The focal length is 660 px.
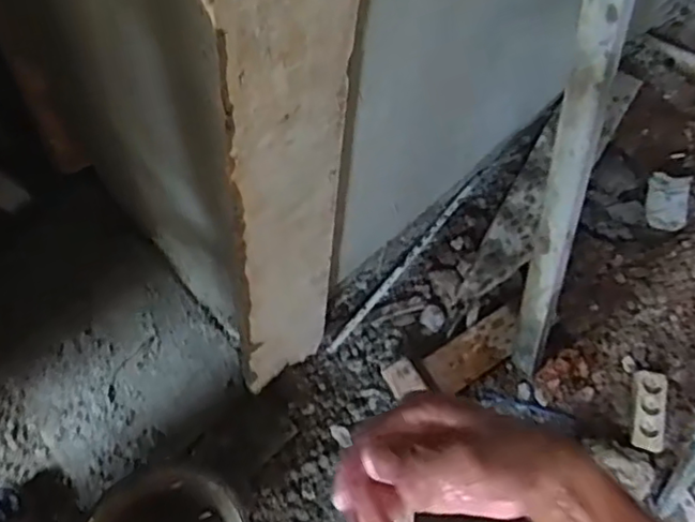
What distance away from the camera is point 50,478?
1.389 m

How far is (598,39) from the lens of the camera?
90.8 centimetres

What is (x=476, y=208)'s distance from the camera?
1.766 meters

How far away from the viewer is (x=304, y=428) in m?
1.465

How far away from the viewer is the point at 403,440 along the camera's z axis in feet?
1.308

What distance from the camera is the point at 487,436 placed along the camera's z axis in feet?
1.367

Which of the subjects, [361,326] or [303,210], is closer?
[303,210]

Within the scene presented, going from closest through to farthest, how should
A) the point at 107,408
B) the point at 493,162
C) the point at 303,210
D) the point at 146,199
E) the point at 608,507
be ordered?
the point at 608,507 → the point at 303,210 → the point at 146,199 → the point at 107,408 → the point at 493,162

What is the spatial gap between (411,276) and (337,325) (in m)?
0.223

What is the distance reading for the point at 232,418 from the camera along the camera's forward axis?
4.796 ft

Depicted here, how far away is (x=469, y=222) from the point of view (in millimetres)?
1741

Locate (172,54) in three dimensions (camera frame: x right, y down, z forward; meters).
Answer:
(-0.194, -0.229, 0.694)

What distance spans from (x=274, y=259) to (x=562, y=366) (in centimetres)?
81.0

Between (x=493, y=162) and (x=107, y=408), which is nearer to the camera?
(x=107, y=408)

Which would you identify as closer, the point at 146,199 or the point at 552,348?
the point at 146,199

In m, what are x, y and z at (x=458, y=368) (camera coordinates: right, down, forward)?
(0.233, 0.223, 1.538)

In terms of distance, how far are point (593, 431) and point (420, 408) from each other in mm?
1233

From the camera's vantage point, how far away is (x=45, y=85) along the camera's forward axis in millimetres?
1253

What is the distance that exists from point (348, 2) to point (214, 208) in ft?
1.128

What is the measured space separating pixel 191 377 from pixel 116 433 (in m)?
0.195

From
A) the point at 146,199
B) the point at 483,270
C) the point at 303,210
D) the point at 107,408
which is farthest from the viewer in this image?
the point at 483,270

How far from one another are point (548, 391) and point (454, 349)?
208 millimetres

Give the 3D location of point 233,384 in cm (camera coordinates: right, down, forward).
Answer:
(-25.3, 25.9, 146.8)
